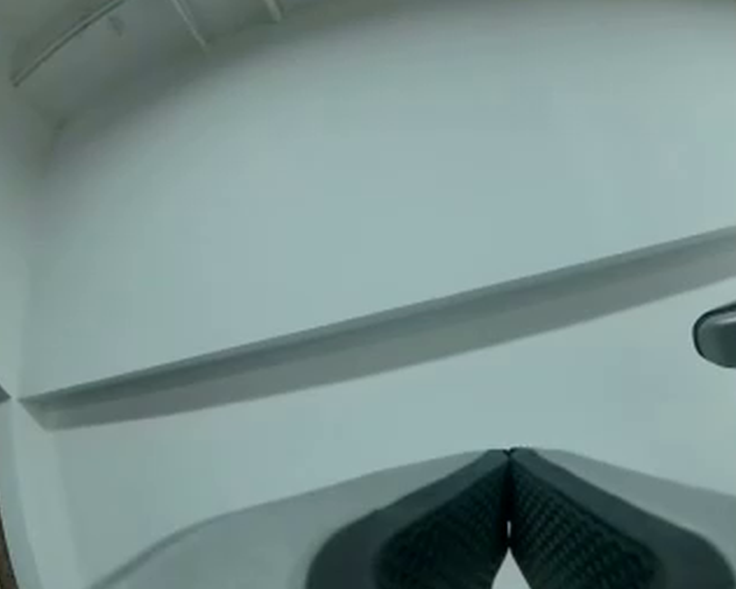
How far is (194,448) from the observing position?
134.7 centimetres

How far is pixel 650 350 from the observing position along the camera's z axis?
0.861 meters

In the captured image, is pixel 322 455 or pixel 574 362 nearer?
pixel 574 362

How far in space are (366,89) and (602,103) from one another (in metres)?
0.903

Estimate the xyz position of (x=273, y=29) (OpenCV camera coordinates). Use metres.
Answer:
(-0.575, -1.313, 1.630)

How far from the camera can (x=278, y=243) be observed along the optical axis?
1.226 m

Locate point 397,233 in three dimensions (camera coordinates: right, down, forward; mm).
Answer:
(84, -186, 1091)

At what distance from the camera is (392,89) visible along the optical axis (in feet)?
4.135

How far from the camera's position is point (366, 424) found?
3.730 feet

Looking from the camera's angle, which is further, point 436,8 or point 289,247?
point 436,8

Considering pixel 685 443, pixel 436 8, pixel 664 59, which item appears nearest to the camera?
pixel 685 443

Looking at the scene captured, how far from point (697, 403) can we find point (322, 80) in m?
1.874

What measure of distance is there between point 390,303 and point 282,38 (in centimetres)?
146.2

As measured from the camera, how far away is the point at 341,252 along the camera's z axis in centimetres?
113.6

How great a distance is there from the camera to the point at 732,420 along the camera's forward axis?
69.4 centimetres

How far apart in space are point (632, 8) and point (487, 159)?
47.67 inches

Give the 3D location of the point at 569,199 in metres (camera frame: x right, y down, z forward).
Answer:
(0.600, -0.304, 0.932)

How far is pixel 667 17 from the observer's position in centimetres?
97.3

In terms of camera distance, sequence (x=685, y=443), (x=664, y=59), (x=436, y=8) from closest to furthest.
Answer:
(x=685, y=443)
(x=664, y=59)
(x=436, y=8)

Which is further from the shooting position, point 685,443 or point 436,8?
point 436,8

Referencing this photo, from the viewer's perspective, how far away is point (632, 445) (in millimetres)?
819

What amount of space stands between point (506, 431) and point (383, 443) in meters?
0.391

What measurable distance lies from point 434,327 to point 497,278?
0.285 metres
